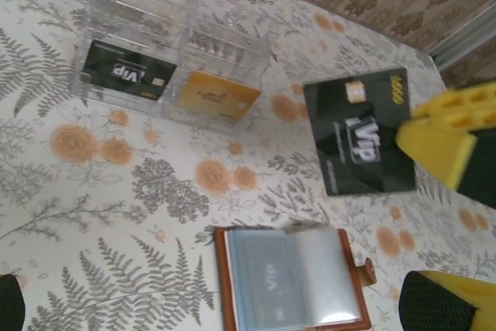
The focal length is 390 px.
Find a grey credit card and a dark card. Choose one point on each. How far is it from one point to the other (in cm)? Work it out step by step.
Grey credit card: at (276, 298), depth ≈ 36.8 cm
Dark card: at (356, 112), depth ≈ 21.9 cm
Offset in the image plane ≈ 16.2 cm
Depth offset = 36.8 - 21.9 = 14.9 cm
Total distance = √(offset in the image plane² + depth offset²) = √(16.2² + 14.9²) = 22.0 cm
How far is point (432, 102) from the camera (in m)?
0.215
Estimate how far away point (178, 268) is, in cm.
35.3
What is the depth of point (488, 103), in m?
0.196
